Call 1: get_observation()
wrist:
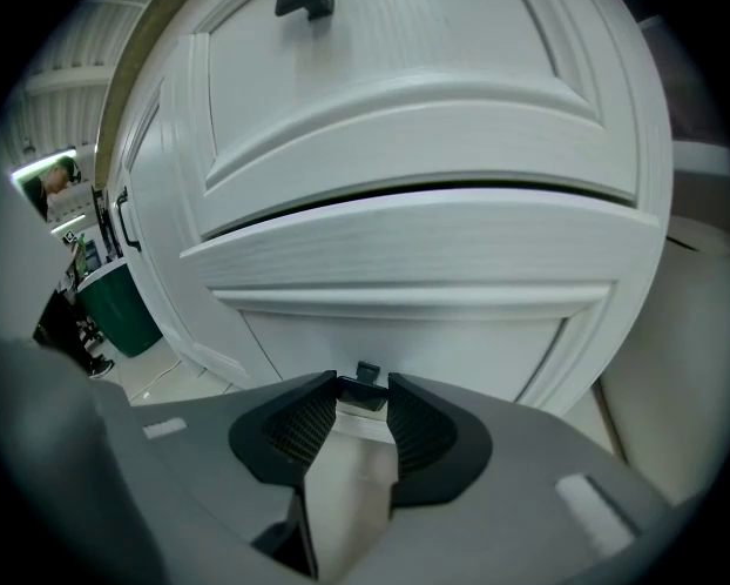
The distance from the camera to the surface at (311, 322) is 5.1 inches.
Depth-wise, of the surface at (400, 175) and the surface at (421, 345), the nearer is the surface at (400, 175).
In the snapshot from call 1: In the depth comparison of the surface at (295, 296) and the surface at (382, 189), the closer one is the surface at (382, 189).
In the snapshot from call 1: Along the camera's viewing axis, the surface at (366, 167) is 2.7 inches out.
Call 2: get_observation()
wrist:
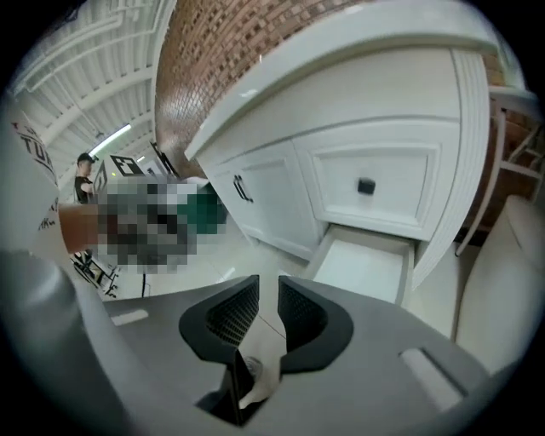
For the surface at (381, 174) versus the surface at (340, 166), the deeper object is the surface at (340, 166).
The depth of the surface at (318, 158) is 9.6 inches.
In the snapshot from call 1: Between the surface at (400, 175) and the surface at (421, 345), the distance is 3.9 inches.
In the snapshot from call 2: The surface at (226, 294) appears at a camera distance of 2.9 inches.
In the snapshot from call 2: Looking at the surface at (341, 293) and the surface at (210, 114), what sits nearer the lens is the surface at (341, 293).
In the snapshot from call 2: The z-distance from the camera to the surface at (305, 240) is 18.7 inches.
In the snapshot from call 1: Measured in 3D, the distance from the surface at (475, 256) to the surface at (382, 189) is 2.1 inches.
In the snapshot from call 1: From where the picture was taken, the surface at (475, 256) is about 2.8 inches away.
